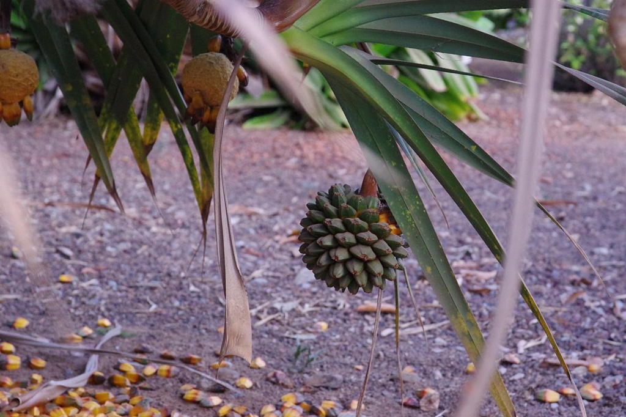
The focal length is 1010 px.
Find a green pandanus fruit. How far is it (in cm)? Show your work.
Pixel: (352, 238)
Edges: (328, 191), (378, 287)
Span in pixels = sqrt((378 - 328)^2 + (287 - 191)^2) = 108 px
True span: about 16.7 cm
Distance from the camera = focal length * true span / span in pixels = 1010 * 16.7 / 108 = 156.2 cm
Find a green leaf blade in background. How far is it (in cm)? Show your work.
Pixel: (431, 38)
Edges: (323, 36), (522, 49)
Span in pixels = sqrt((522 - 323)^2 + (49 - 36)^2) = 199 px
True span: about 33.5 cm
Distance from the camera = focal length * true span / span in pixels = 1010 * 33.5 / 199 = 170.0 cm
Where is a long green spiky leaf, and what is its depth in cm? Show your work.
Pixel: (408, 128)
Edges: (302, 31), (511, 413)
Span in pixels = sqrt((511 - 302)^2 + (413 - 31)^2) = 435 px
True span: about 67.4 cm
Distance from the camera = focal length * true span / span in pixels = 1010 * 67.4 / 435 = 156.5 cm
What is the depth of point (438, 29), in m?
1.691
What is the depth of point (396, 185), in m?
1.583
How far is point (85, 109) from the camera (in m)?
1.958
